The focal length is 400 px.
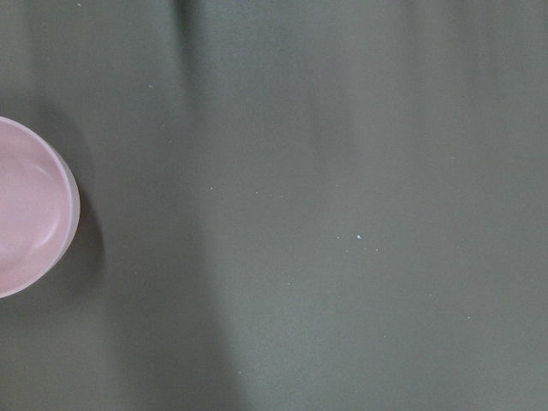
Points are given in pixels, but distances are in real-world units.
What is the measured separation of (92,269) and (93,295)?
2.3cm

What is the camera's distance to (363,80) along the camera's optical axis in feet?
1.134

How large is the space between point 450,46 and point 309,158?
15.9 cm

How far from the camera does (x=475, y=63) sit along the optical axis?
1.144ft

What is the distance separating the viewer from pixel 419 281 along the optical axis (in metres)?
0.351

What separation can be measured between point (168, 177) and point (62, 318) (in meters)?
0.152

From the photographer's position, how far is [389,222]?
0.349m

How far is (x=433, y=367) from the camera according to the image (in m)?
0.354

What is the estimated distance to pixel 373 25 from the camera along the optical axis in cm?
34.5

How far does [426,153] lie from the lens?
13.75 inches

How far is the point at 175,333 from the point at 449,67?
0.334 meters

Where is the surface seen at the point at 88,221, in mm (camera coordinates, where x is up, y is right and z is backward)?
(-15, -161, -341)

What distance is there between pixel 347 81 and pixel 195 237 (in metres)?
0.189

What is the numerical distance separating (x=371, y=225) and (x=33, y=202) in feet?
0.954

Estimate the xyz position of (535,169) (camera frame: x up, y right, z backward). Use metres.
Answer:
(0.031, 0.233, -0.353)

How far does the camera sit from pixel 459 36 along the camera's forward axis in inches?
13.68

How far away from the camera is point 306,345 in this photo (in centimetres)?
34.9

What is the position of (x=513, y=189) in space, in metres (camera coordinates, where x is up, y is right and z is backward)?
(0.013, 0.212, -0.352)
